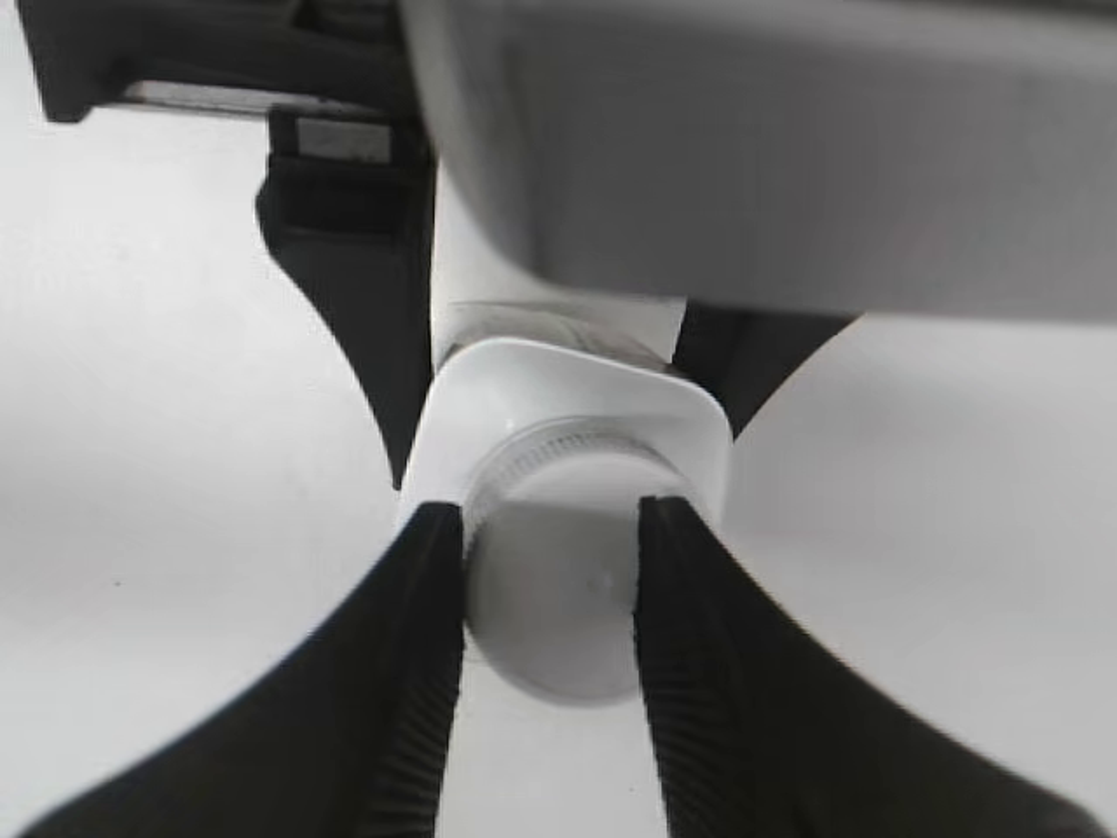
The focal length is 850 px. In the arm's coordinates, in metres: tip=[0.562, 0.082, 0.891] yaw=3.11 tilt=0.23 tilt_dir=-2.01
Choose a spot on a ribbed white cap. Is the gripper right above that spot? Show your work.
Ribbed white cap: pixel (550, 568)
Spot straight below the gripper: (553, 567)
Error right in the image ≈ -0.001 m
Error up in the image ≈ 0.003 m
Image right, in the arm's axes = (cos(yaw), sin(yaw)) = (cos(3.11), sin(3.11)) = (-1.000, 0.032)
Image up, in the arm's axes = (-sin(yaw), cos(yaw)) = (-0.032, -1.000)
Move = error right × image right + error up × image up = -0.001 × (-1.000, 0.032) + 0.003 × (-0.032, -1.000) = (0.001, -0.003) m
Goal = tip + move = (0.562, 0.082) + (0.001, -0.003) = (0.563, 0.079) m
Length of the move = √(0.001² + (-0.003)²) = 0.003 m
Lined up (within 0.02 m)? 0.003 < 0.02, so yes
